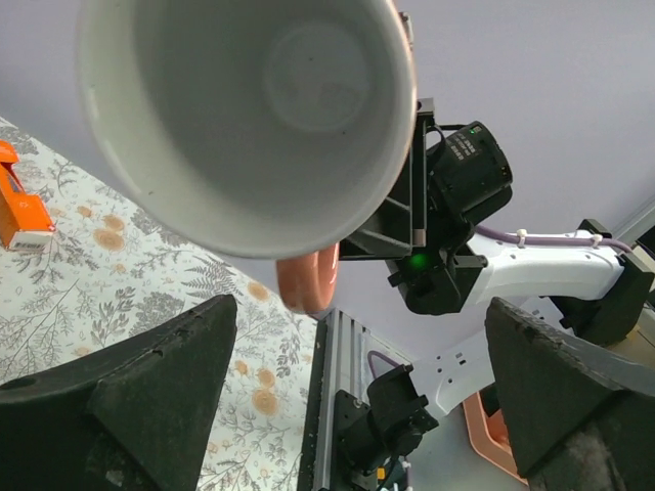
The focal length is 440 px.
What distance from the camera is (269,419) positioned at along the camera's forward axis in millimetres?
561

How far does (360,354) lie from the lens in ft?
2.627

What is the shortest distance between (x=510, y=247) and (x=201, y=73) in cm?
35.2

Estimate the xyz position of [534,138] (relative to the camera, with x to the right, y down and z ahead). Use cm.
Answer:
(34.4, -17.7, 70.2)

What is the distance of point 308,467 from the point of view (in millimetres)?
542

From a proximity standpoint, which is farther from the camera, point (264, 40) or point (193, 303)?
point (193, 303)

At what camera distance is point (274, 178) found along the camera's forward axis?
0.151 meters

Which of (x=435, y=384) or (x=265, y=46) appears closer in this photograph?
(x=265, y=46)

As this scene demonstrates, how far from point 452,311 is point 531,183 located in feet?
1.571

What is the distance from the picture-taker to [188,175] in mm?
137

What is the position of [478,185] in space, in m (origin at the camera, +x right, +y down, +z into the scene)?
(0.110, -0.043, 0.311)

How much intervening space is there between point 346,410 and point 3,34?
29.46 inches

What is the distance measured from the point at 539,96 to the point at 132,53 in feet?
2.282

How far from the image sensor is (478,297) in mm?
391

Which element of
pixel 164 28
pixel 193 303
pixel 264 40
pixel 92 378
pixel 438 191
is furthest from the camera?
pixel 193 303

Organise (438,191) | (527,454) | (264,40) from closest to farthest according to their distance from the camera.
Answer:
(527,454)
(264,40)
(438,191)

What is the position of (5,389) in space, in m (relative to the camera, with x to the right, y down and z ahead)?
(-0.052, 0.023, 0.075)

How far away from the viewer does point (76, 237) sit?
585mm

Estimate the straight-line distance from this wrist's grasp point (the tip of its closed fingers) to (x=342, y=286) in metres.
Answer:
0.707

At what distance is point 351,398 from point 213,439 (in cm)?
24.5

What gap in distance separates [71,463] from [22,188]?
58.7cm

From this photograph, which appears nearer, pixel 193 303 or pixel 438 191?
pixel 438 191

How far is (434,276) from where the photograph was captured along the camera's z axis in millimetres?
343

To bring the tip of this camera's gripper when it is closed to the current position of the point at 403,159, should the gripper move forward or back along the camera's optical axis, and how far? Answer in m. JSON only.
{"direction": "back", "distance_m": 0.039}

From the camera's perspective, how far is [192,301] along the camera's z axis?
0.634 m

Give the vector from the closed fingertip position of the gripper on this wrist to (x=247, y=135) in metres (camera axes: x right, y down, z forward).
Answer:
(-0.038, -0.059, 0.010)

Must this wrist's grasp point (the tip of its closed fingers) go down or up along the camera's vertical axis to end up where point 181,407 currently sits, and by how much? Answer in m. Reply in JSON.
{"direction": "down", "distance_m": 0.019}
